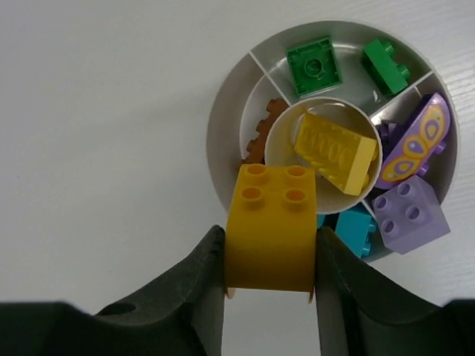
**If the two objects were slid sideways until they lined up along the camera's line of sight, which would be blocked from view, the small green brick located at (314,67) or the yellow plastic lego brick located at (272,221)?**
the small green brick

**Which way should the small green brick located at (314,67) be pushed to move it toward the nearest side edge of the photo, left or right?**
right

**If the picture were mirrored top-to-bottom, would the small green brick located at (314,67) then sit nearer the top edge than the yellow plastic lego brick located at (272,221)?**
no

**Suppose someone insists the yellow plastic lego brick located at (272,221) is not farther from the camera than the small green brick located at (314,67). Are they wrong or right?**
right

